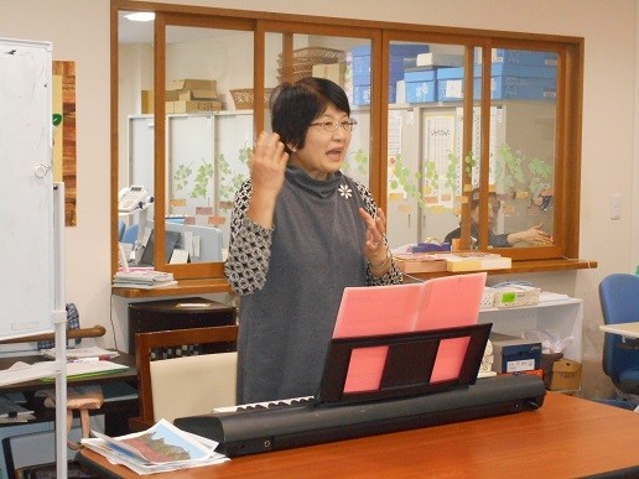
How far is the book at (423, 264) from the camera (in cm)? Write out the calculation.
Opposite edges: (395, 262), (446, 262)
Real size ≈ 21.2 cm
Apparent size = 446 - 395 = 51 px
Focal length ≈ 1240 px
Distance = focal length · real size / apparent size = 1240 · 21.2 / 51 = 515.5 cm
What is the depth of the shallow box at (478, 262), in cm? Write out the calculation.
Opposite edges: (445, 264), (511, 261)
Real size ≈ 28.6 cm
Apparent size = √((511 - 445)² + (264 - 261)²) = 66 px
Distance = focal length · real size / apparent size = 1240 · 28.6 / 66 = 537.3 cm
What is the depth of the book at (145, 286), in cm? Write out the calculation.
Opposite edges: (113, 286), (176, 284)
Real size ≈ 22.8 cm
Apparent size = √((176 - 113)² + (286 - 284)²) = 63 px
Distance = focal length · real size / apparent size = 1240 · 22.8 / 63 = 448.8 cm
